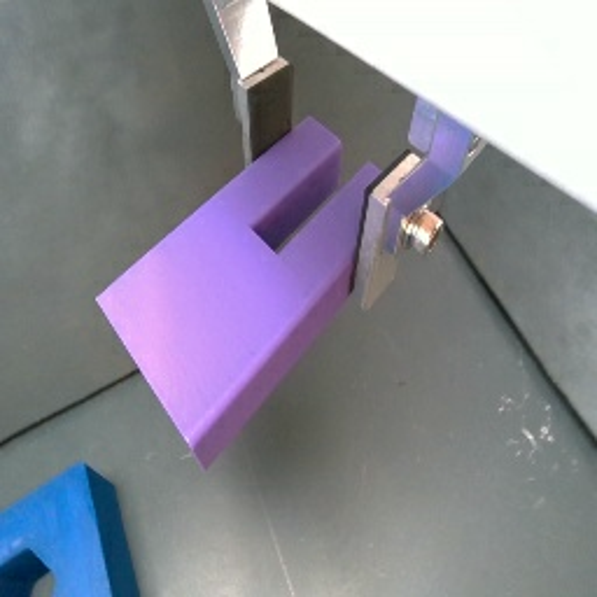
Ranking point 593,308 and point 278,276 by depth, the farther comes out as point 593,308.
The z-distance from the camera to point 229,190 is 148mm.
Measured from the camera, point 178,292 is 126mm away.
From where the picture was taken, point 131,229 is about 275mm away.
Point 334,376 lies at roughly 307mm from the camera.
